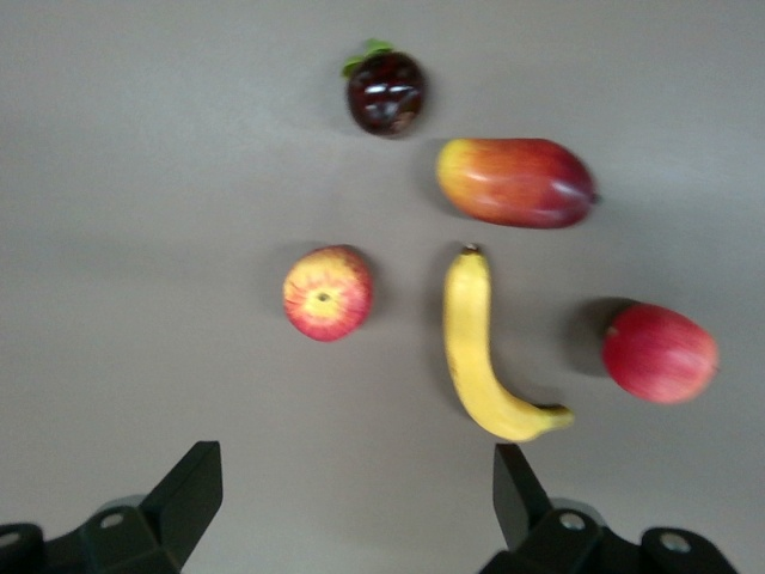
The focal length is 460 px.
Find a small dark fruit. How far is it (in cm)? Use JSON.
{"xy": [385, 91], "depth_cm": 32.8}
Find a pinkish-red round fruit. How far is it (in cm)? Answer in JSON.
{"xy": [660, 352], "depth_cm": 34.7}
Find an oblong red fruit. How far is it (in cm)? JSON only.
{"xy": [516, 182], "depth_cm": 33.2}
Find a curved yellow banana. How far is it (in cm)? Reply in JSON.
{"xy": [484, 347], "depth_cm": 39.0}
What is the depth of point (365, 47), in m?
0.365
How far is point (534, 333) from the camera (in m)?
0.421
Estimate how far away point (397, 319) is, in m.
0.425
